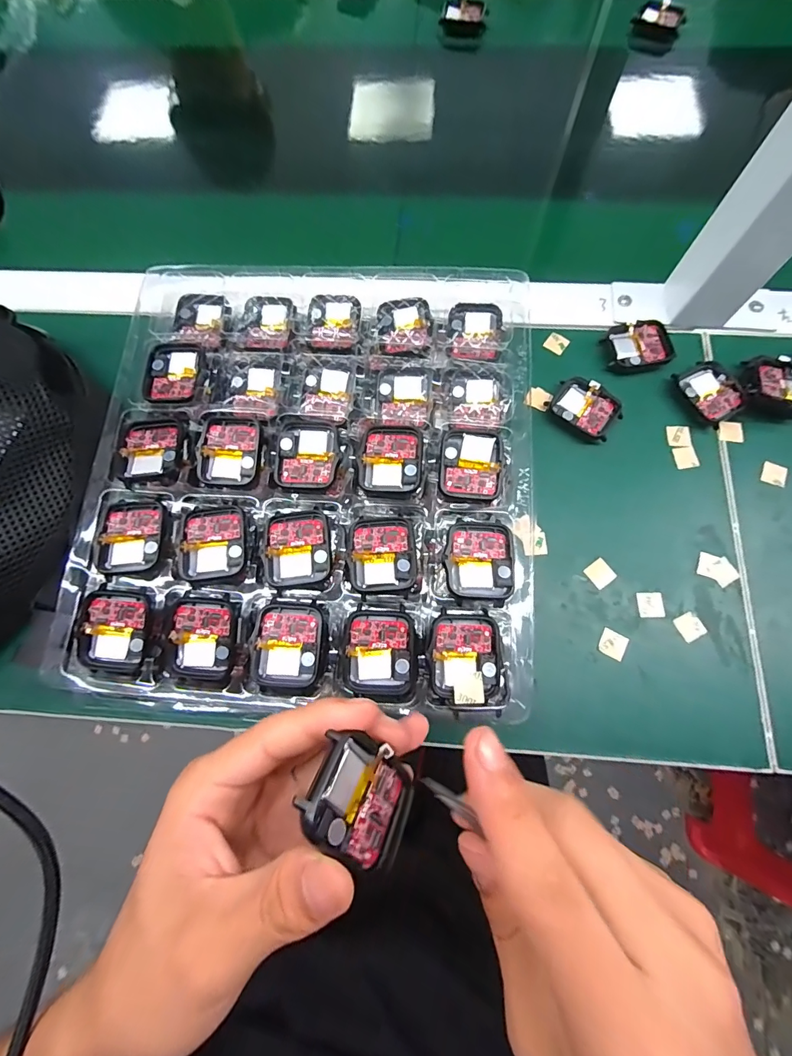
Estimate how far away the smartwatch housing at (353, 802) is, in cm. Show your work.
Edge pixels: (386, 744), (331, 857)
Physical span ≈ 4.5 cm
Span in pixels = √((386 − 331)² + (857 − 744)²) = 126 px
Focal length ≈ 410 px
Distance from the camera = focal length × physical span ÷ span in pixels = 410 × 4.5 ÷ 126 = 14.6 cm
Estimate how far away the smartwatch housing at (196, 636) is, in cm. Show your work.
Edge pixels: (201, 601), (201, 681)
Physical span ≈ 4.4 cm
Span in pixels = 681 − 601 = 80 px
Distance from the camera = focal length × physical span ÷ span in pixels = 410 × 4.4 ÷ 80 = 22.6 cm
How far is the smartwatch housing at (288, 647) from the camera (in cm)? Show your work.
Edge pixels: (288, 606), (288, 689)
Physical span ≈ 4.6 cm
Span in pixels = 689 − 606 = 83 px
Distance from the camera = focal length × physical span ÷ span in pixels = 410 × 4.6 ÷ 83 = 22.7 cm
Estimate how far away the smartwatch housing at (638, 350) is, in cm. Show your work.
Edge pixels: (601, 344), (673, 345)
Physical span ≈ 5.3 cm
Span in pixels = √((673 − 601)² + (345 − 344)²) = 72 px
Distance from the camera = focal length × physical span ÷ span in pixels = 410 × 5.3 ÷ 72 = 30.2 cm
